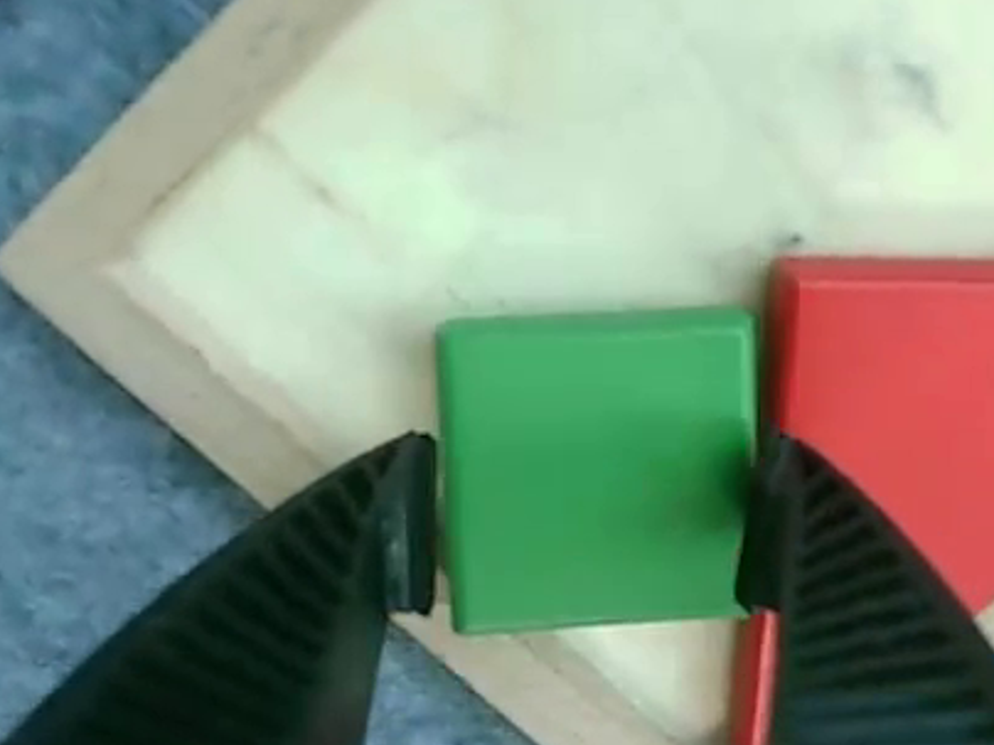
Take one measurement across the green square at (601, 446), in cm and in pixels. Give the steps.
True span ≈ 3.5 cm
Endpoints: (595, 312), (609, 622)
Span in the image = √((609 - 595)² + (622 - 312)²) = 310 px
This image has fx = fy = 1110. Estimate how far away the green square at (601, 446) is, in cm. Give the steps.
Distance from the camera = focal length × true span / span in the image = 1110 × 3.5 / 310 = 12.5 cm
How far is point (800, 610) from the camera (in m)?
0.09
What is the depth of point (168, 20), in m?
0.12
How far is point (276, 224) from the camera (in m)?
0.12
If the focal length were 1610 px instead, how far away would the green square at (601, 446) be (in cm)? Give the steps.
Distance from the camera = focal length × true span / span in the image = 1610 × 3.5 / 310 = 18.2 cm
